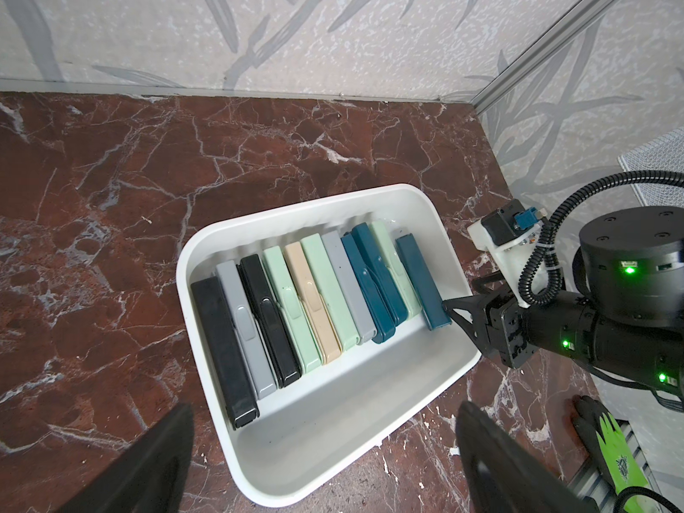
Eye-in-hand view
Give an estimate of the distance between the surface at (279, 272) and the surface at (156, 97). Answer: 26.8 cm.
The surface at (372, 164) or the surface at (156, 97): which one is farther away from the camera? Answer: The surface at (372, 164).
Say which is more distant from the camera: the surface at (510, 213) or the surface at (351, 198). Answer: The surface at (351, 198).
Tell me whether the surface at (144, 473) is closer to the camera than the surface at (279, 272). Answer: Yes.
